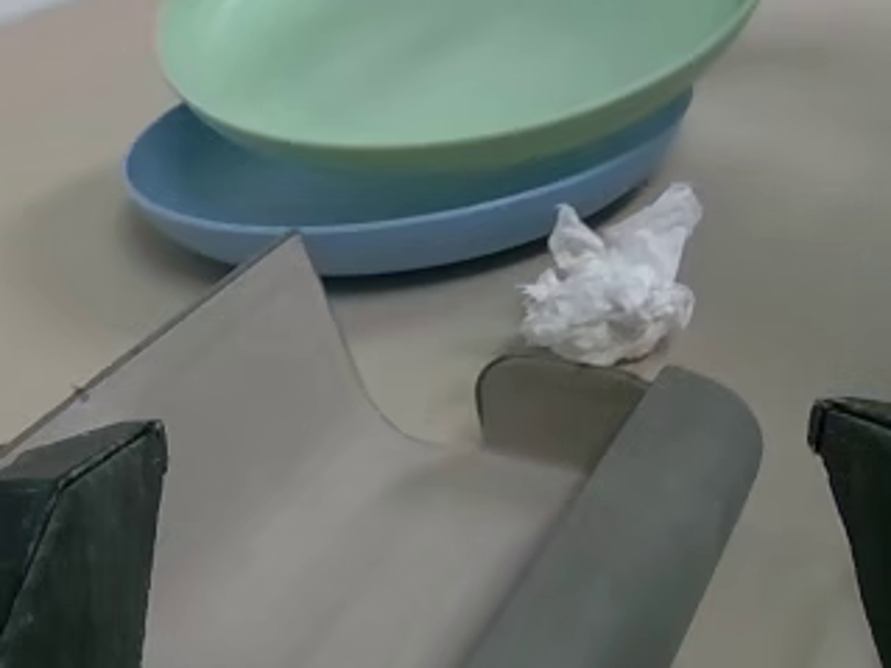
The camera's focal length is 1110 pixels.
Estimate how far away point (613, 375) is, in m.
0.21
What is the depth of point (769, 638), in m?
0.17
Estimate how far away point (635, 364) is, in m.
0.25
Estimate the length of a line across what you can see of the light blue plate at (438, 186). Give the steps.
True size ≈ 15.9 cm
Endpoints: (130, 195), (643, 181)
Size in pixels = √((643 − 130)² + (195 − 181)²) = 513 px
